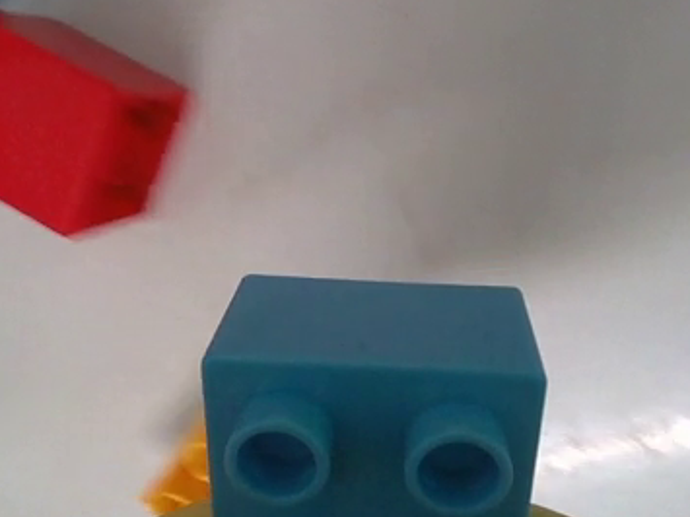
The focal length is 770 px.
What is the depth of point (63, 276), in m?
0.187
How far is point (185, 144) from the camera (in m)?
0.172
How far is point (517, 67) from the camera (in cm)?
15.3
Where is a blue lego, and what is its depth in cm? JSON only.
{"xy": [376, 409], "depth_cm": 7.5}
